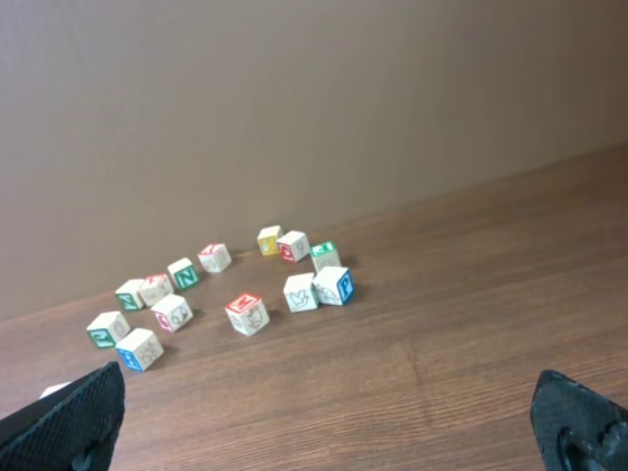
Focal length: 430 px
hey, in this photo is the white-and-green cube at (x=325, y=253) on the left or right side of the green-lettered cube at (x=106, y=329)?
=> Right
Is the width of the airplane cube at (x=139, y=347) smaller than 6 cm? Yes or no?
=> Yes
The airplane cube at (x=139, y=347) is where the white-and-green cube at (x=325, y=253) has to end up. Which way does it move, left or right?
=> Left
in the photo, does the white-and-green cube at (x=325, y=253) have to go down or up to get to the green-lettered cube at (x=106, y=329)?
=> Down
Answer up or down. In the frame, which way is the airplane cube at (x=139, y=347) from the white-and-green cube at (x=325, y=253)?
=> Down
